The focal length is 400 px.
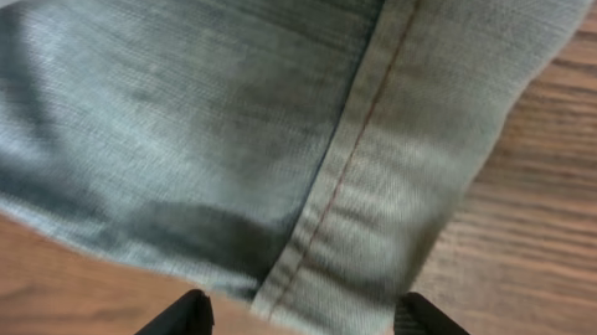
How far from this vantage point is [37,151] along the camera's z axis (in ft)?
0.429

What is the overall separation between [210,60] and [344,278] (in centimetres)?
7.4

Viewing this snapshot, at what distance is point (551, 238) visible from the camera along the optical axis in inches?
4.15

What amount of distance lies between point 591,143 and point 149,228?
0.419ft

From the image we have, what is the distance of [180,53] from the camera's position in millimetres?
104

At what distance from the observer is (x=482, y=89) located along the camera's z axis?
3.60 inches

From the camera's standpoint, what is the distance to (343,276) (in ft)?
0.401

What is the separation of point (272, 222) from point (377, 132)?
4.3 cm

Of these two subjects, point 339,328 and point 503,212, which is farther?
point 339,328

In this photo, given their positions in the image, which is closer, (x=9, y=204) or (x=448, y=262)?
(x=448, y=262)

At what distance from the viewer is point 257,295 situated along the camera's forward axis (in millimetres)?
134

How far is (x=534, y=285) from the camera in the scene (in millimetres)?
114

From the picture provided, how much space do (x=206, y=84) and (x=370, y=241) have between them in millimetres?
63

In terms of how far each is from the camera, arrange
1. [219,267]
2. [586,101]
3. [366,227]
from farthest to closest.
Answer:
1. [219,267]
2. [366,227]
3. [586,101]

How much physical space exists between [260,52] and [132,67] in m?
0.037

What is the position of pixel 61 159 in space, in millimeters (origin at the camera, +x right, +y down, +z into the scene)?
(-77, -3, 130)

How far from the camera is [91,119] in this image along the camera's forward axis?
0.394 ft

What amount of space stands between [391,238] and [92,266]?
4.64 inches

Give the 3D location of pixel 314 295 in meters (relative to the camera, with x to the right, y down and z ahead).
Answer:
(0.005, 0.041, 0.128)

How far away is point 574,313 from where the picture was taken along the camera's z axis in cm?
11.5

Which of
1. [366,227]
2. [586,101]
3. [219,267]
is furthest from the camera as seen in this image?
[219,267]

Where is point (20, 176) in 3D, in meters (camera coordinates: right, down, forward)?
(-0.095, 0.003, 0.138)

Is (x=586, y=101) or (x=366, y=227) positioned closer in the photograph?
(x=586, y=101)
